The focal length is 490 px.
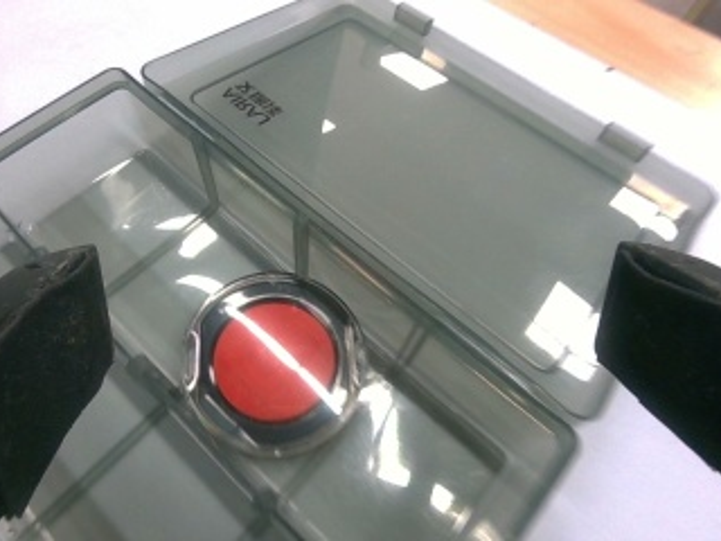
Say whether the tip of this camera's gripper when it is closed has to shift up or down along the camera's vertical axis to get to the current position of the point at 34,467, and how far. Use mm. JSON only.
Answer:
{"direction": "down", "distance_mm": 20}

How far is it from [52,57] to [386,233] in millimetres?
192

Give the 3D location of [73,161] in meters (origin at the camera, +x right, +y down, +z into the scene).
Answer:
(-0.126, -0.048, 0.203)

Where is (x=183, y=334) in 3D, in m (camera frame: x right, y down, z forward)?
(-0.063, 0.023, 0.171)

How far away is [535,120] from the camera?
0.773 ft

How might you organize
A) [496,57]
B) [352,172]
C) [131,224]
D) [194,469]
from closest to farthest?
1. [194,469]
2. [131,224]
3. [352,172]
4. [496,57]

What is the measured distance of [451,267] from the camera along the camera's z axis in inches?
7.70

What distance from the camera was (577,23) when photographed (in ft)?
0.995

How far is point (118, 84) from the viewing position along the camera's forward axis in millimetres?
178

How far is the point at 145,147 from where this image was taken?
0.210m

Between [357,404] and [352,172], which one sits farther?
[352,172]

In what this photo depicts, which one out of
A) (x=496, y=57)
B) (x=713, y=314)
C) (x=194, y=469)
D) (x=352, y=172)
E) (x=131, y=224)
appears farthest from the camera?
(x=496, y=57)

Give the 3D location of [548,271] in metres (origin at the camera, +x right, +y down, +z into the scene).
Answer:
(0.073, 0.000, 0.199)

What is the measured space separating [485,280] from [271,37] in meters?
0.168

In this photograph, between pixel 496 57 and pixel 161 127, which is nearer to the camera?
pixel 161 127

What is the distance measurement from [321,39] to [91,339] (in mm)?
221

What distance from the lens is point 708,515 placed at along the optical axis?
0.540 feet

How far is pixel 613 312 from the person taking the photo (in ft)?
0.280

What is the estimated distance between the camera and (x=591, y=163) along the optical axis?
0.226 m

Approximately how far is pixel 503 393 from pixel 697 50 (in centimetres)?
26.1

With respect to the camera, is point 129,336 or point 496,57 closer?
point 129,336

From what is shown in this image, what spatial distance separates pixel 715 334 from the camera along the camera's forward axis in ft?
0.231

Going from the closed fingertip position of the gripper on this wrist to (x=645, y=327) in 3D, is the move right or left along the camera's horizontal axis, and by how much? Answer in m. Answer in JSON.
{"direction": "right", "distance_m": 0.046}

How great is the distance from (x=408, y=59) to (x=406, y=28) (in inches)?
0.81

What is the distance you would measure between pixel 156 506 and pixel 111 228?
0.350 ft

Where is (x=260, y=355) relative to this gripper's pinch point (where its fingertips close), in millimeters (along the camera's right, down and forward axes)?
(-33, 22, 50)

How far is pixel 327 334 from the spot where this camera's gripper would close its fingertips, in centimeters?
6.0
